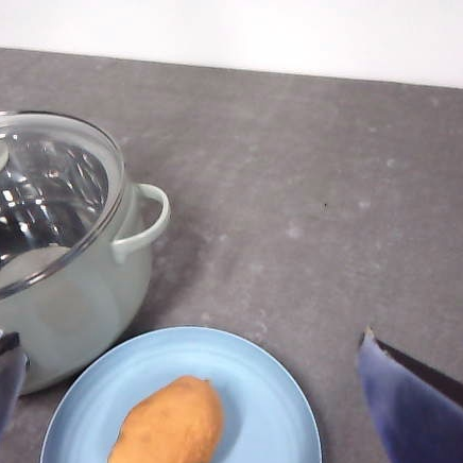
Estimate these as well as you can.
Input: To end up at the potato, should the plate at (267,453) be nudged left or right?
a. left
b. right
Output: a
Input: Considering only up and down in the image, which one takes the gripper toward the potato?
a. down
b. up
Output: a
